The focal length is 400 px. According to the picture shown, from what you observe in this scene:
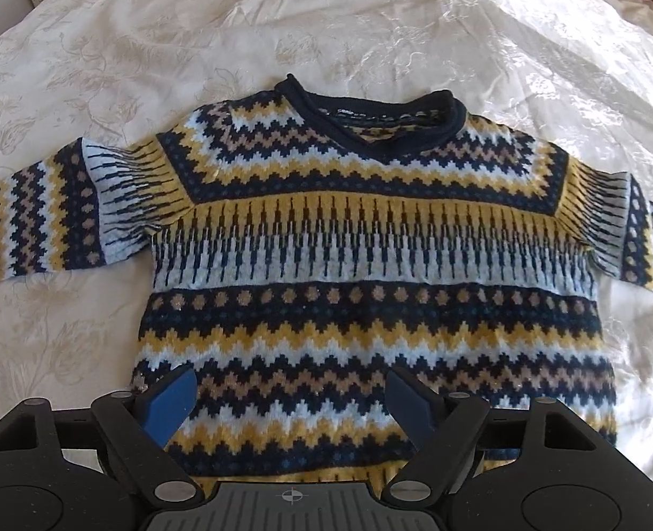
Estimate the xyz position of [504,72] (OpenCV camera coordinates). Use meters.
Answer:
(0.230, -0.245, 0.427)

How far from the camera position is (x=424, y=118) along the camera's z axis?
14.81 inches

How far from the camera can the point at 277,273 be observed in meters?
0.293

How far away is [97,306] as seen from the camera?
0.900 feet

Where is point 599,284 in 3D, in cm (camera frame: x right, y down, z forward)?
(26.1, 1.5, 31.2)

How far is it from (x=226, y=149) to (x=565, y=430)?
339 millimetres

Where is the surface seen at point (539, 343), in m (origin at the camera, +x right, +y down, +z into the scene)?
(0.165, 0.057, 0.271)

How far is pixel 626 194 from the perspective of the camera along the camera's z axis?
0.326 m

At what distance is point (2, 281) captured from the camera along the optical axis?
272mm

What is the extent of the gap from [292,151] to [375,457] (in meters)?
0.260

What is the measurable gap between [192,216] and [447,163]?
0.771 ft

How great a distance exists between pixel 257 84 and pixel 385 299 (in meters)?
0.261

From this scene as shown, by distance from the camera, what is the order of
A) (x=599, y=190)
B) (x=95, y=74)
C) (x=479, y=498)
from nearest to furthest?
(x=479, y=498)
(x=599, y=190)
(x=95, y=74)

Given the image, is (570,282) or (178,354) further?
(570,282)

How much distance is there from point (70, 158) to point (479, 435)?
379 millimetres

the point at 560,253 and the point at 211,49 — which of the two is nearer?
the point at 560,253

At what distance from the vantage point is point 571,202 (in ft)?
1.118

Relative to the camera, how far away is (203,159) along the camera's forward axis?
0.342m

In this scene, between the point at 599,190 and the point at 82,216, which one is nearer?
the point at 82,216

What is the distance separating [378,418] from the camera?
0.807ft

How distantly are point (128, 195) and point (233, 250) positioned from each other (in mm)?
108

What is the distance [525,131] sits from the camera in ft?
1.273

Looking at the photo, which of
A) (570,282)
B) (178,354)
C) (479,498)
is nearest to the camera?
(479,498)
